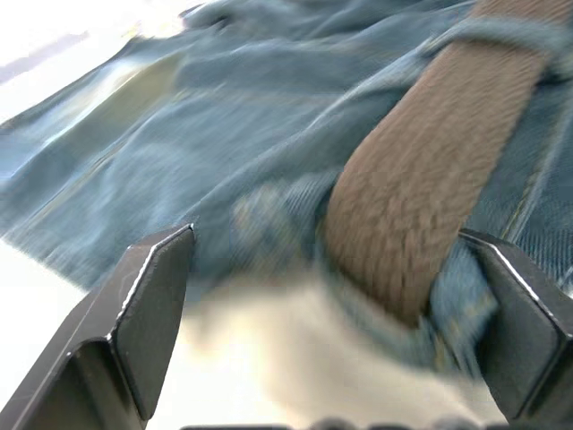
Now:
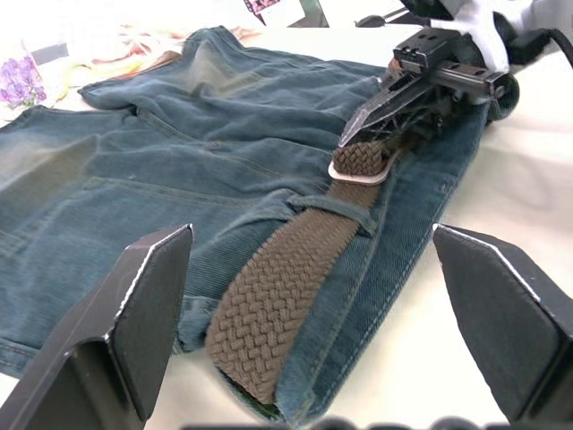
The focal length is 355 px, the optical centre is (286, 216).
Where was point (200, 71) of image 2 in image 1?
out of view
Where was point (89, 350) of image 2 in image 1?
on the gripper
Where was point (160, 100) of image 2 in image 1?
[256, 3]
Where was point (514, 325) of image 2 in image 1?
on the gripper
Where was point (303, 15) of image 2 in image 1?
out of view
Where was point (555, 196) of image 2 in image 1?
out of view
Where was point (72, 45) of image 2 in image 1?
out of view
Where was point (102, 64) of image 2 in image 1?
out of view
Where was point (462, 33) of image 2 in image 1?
out of view
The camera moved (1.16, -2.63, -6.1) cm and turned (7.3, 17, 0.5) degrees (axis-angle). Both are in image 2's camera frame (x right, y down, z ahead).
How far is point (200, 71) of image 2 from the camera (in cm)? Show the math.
Match in image 1: out of view, so can't triangulate
Depth: about 44.3 cm
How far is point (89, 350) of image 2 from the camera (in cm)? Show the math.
Match in image 1: it moves with the camera, so can't triangulate
Depth: about 5.8 cm
